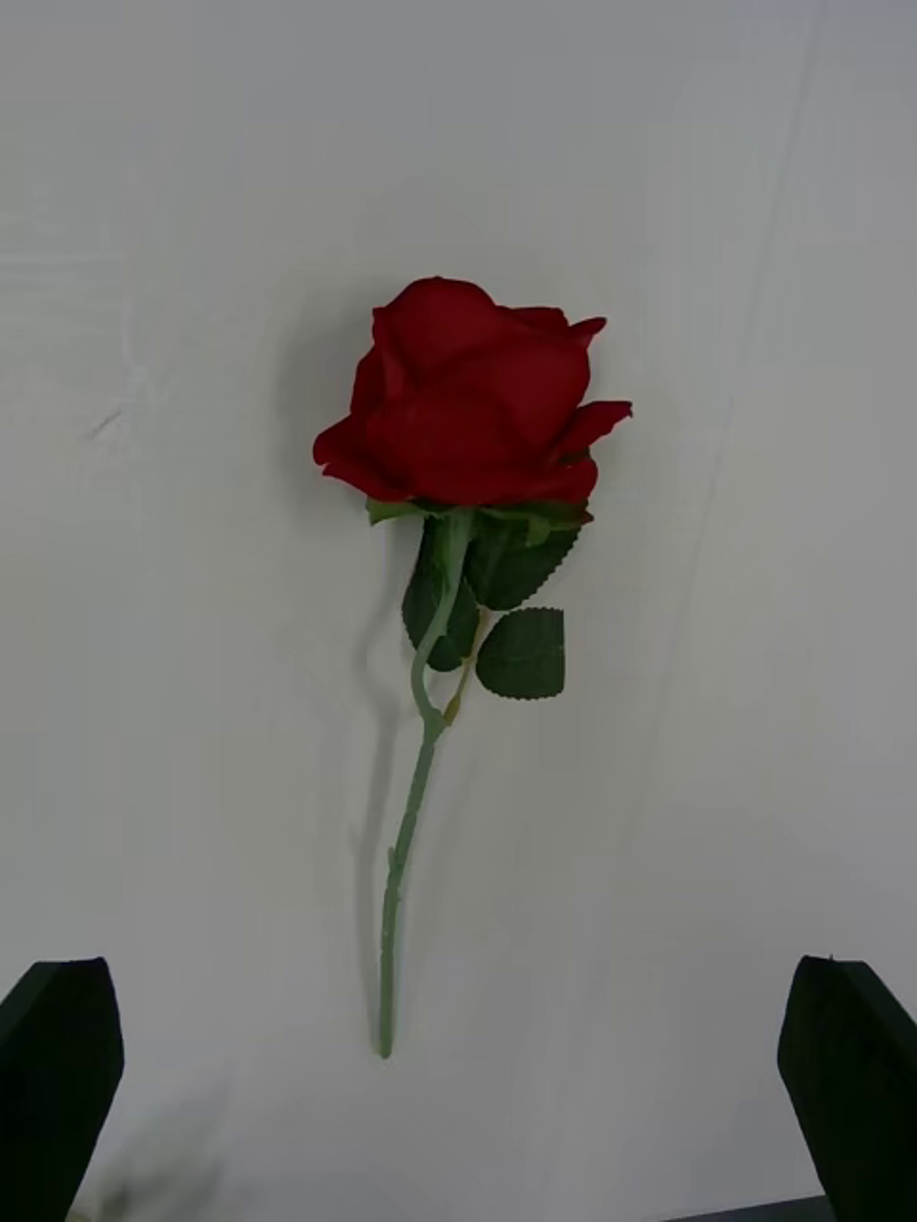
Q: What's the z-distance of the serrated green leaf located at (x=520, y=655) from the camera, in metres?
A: Approximately 0.267 metres.
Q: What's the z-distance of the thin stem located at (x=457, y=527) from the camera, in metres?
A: Approximately 0.247 metres.
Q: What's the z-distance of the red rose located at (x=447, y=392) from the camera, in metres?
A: Approximately 0.205 metres.
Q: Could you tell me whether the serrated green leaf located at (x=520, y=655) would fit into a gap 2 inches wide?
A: Yes.
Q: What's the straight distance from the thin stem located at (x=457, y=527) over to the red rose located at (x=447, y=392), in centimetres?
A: Approximately 5.3 centimetres.
